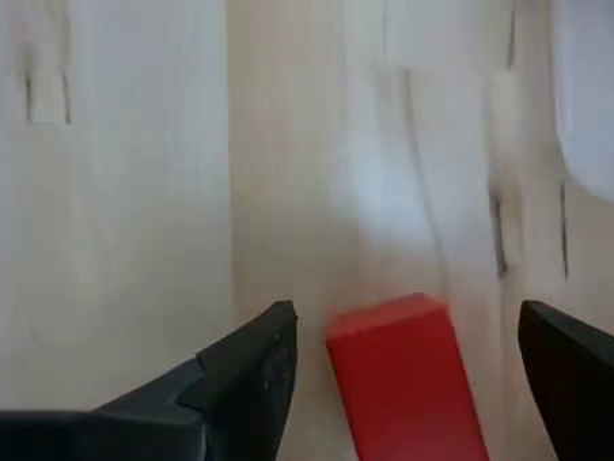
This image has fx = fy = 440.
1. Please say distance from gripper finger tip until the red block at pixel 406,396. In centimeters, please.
1.7 cm
